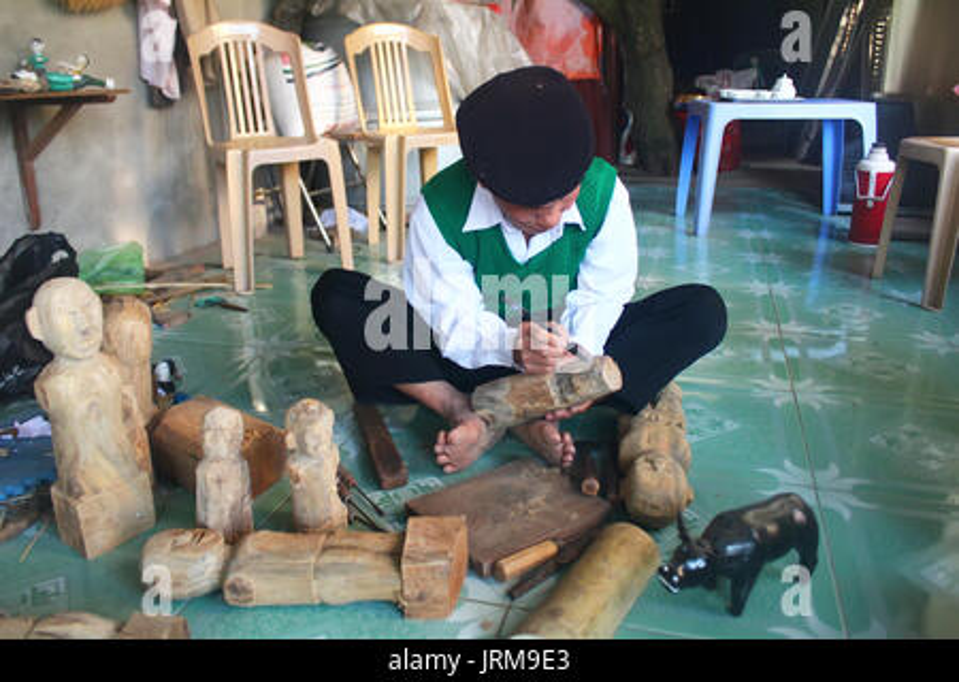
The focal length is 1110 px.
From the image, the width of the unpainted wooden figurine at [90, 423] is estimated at 5.5 inches.
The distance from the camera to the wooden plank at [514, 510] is 72.5 inches.
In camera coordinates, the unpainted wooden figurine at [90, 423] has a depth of 67.7 inches.
